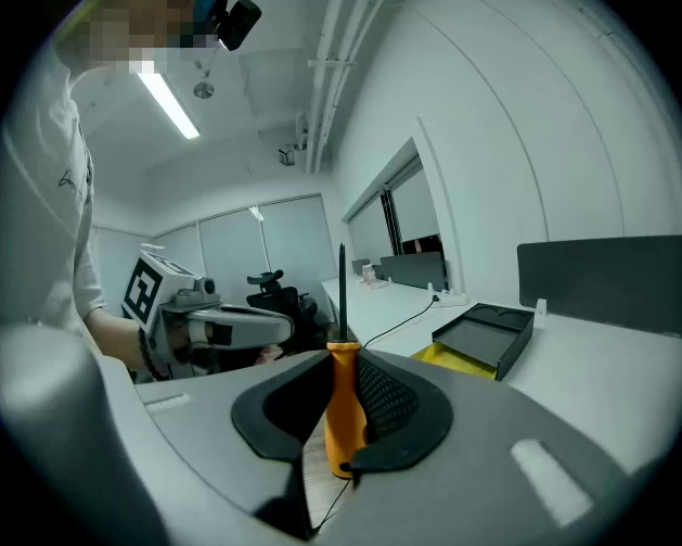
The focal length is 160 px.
Input: Give the depth of the surface at x=204, y=165 relative to the camera. [metres]
Output: ~2.27 m
Input: The surface at x=257, y=245 is how far from the camera, in metres?
Output: ~2.65 m
Input: Guess how far the surface at x=404, y=279 is from the lens. [metres]
Output: ~1.27 m
Input: camera to the surface at x=335, y=218 distance pls
[metres]
Output: ~2.93 m
Input: closest to cam between the surface at x=408, y=143 and the surface at x=325, y=328?
Output: the surface at x=408, y=143
Input: How far is it from the surface at x=335, y=218 over to the surface at x=408, y=143, in metres?
Output: ~2.11 m
Input: How far is the surface at x=257, y=245 away from the surface at x=204, y=165, in metres?
Output: ~2.04 m
